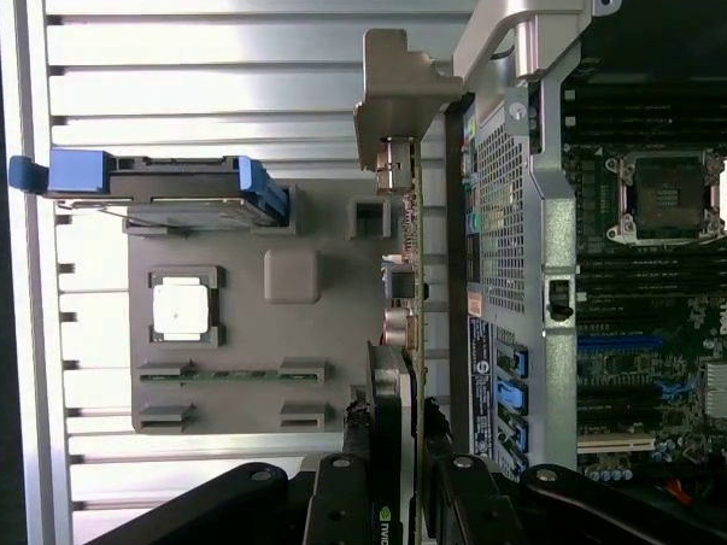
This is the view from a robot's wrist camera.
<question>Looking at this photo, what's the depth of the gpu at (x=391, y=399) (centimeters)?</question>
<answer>13.3</answer>
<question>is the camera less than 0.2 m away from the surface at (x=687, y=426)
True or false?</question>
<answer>false</answer>
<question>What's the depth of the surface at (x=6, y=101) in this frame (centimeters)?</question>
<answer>38.1</answer>
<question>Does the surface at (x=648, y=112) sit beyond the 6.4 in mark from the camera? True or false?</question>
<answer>true</answer>
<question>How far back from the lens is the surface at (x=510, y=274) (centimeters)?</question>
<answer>27.1</answer>
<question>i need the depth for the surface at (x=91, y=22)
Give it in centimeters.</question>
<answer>38.3</answer>
